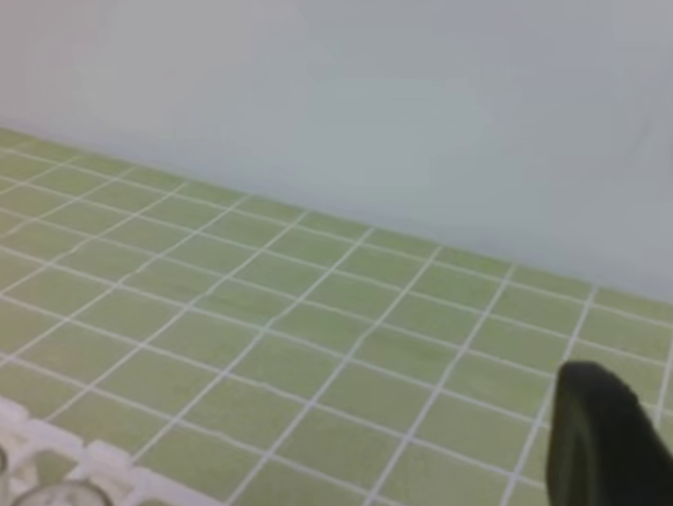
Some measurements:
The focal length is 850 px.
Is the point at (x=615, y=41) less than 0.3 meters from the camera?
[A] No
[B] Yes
A
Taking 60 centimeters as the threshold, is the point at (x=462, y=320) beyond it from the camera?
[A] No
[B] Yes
A
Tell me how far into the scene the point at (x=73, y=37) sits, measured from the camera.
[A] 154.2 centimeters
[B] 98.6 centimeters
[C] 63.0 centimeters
C
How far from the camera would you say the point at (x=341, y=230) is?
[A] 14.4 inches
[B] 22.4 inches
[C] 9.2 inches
B
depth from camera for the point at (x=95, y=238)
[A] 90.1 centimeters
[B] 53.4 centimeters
B
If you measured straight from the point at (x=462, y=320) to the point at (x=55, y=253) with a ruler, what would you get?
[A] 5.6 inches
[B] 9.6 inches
B
